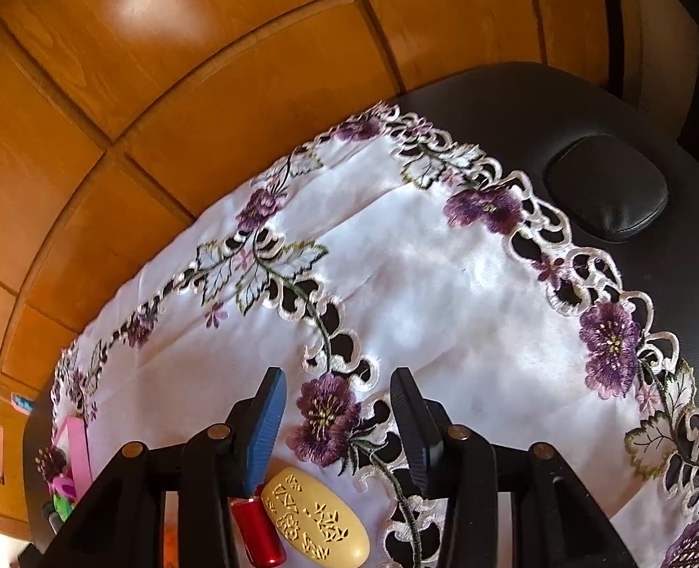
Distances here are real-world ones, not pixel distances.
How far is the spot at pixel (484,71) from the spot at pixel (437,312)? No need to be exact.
386 mm
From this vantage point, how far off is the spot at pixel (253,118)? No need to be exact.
348 mm
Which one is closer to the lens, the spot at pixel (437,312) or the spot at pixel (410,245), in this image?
the spot at pixel (437,312)
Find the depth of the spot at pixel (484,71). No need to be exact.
322 mm
